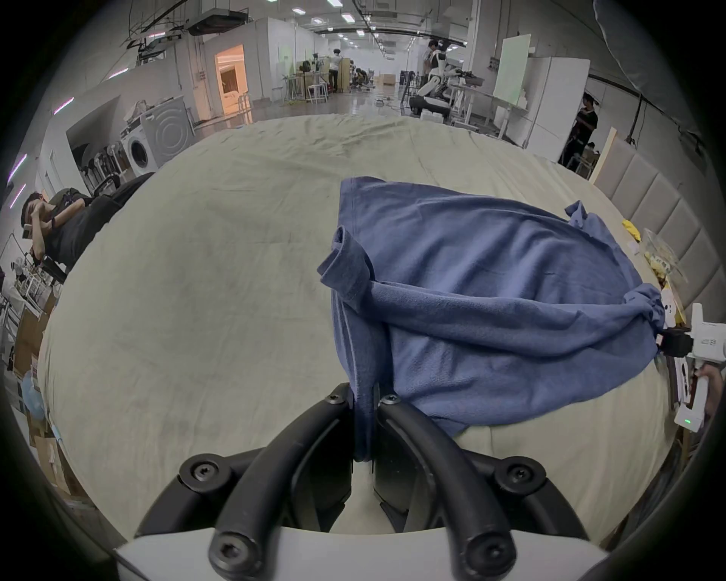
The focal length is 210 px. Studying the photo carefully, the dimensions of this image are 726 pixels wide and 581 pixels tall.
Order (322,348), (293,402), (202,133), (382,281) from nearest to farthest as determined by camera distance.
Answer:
1. (293,402)
2. (322,348)
3. (382,281)
4. (202,133)

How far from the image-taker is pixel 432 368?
129 millimetres

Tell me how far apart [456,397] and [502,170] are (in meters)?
0.516

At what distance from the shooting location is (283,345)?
0.153 m

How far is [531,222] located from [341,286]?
0.292m

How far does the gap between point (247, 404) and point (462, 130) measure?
36.28 inches

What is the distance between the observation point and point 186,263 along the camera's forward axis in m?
0.198

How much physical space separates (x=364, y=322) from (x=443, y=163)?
38.2cm

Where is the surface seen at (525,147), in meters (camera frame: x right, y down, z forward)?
(2.450, -2.179, 2.160)

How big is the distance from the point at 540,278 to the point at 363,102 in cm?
514.4

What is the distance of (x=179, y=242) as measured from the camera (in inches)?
8.64

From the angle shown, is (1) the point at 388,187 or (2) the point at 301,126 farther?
(2) the point at 301,126

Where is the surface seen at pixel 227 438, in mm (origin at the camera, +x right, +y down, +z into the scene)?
(-96, 104, 109)

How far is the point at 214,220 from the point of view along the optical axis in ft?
0.792

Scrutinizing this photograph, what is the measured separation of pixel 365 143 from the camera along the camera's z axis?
397 mm

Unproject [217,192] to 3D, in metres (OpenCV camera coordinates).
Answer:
(-0.246, -0.168, 0.286)

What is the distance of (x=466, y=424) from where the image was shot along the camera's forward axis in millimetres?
117

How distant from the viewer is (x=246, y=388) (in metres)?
0.132

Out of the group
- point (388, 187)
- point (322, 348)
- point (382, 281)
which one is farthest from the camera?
point (388, 187)

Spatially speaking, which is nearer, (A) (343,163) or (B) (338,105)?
(A) (343,163)

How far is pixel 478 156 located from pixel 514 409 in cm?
54.2

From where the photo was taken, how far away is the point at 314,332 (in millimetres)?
160

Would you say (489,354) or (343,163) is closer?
(489,354)
